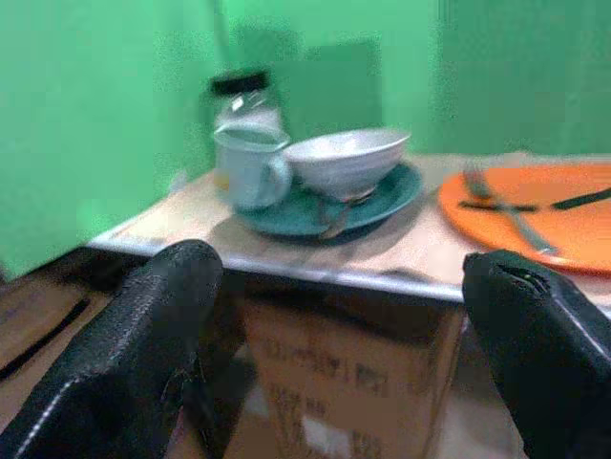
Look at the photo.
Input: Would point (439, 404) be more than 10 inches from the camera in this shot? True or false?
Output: True
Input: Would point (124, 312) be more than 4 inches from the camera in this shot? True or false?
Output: False
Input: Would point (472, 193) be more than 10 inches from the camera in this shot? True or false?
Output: True
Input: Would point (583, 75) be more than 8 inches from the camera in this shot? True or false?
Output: True
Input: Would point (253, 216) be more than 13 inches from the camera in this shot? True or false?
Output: True
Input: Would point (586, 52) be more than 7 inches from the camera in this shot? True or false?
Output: True
